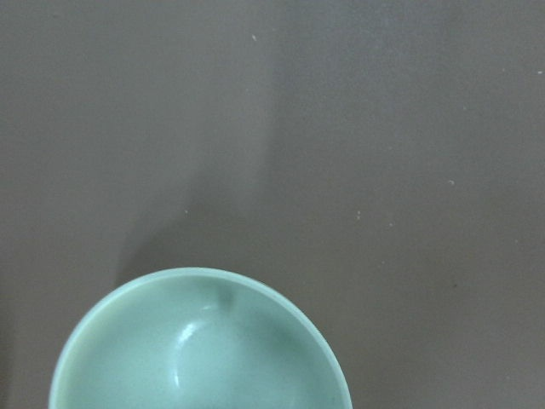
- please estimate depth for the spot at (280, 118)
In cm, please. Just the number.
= 22
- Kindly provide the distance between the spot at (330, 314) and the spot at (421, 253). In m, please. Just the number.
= 0.06
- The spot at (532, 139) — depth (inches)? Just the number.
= 8
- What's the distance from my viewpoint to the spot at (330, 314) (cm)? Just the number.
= 22
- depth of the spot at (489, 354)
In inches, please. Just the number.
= 8
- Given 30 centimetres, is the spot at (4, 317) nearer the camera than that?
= Yes
